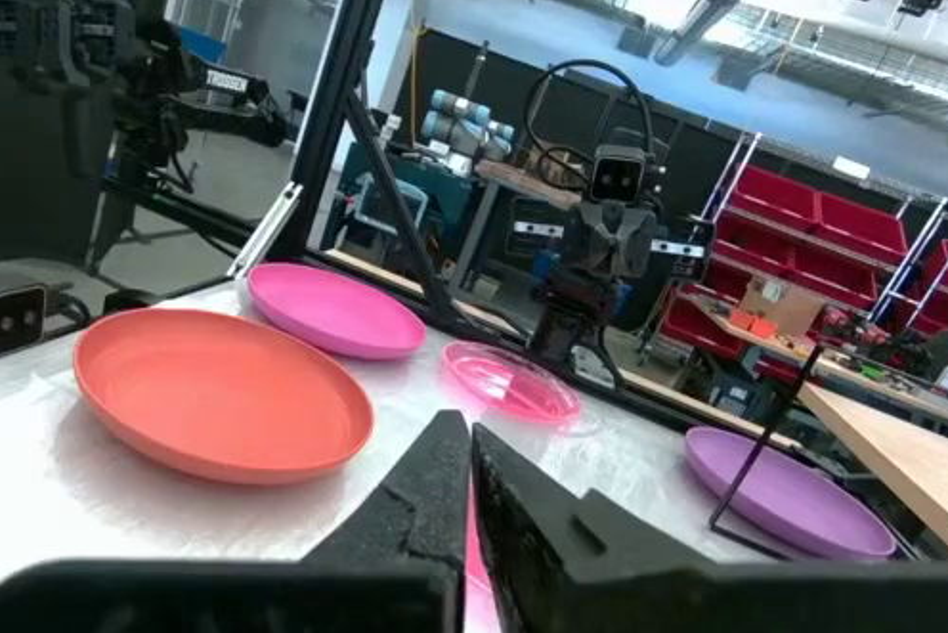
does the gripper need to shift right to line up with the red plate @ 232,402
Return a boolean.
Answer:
False
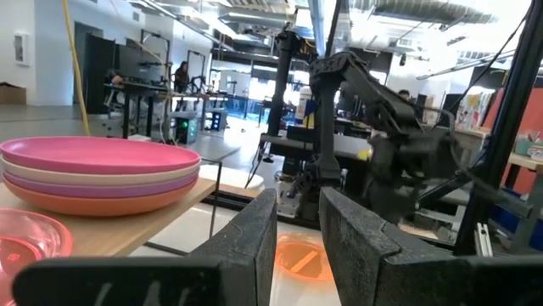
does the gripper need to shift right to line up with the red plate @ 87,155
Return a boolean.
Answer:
False
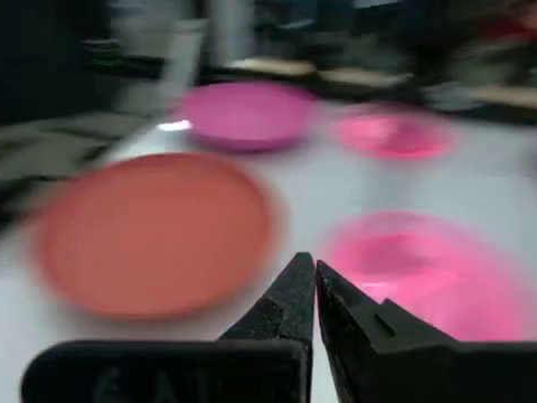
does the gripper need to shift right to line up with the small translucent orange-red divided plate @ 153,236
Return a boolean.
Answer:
False
